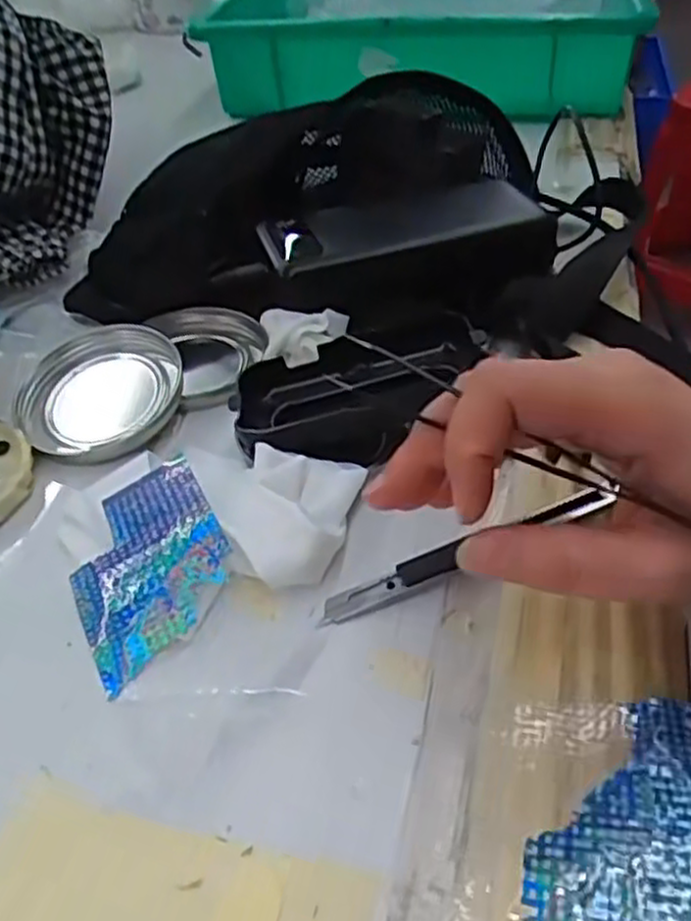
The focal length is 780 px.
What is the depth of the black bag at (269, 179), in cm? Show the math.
Endpoints: (65, 304), (524, 146)
Actual size ≈ 28.0 cm
Size in pixels = √((524 - 65)² + (304 - 146)²) = 485 px
Depth = focal length × actual size / size in pixels = 780 × 28.0 / 485 = 45.0 cm
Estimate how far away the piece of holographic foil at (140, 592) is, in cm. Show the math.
Endpoints: (81, 625), (226, 536)
Actual size ≈ 6.4 cm
Size in pixels = √((226 - 81)² + (625 - 536)²) = 170 px
Depth = focal length × actual size / size in pixels = 780 × 6.4 / 170 = 29.4 cm
